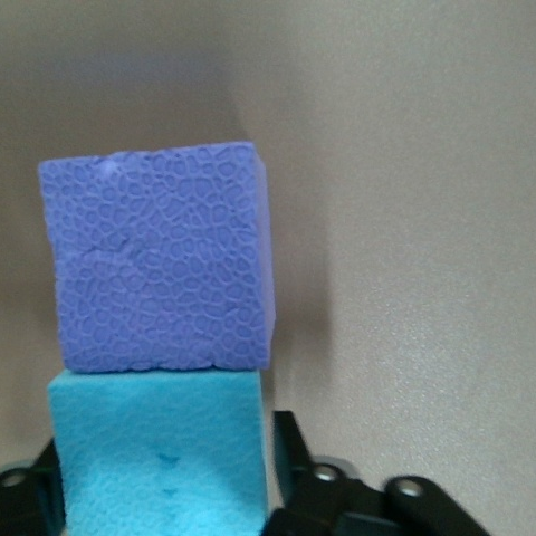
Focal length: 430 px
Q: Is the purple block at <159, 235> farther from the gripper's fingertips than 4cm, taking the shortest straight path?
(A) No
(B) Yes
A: (B) Yes
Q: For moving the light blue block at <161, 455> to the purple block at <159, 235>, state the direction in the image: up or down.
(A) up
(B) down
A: (A) up
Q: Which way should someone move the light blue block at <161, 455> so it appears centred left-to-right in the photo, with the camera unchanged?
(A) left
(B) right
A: (B) right
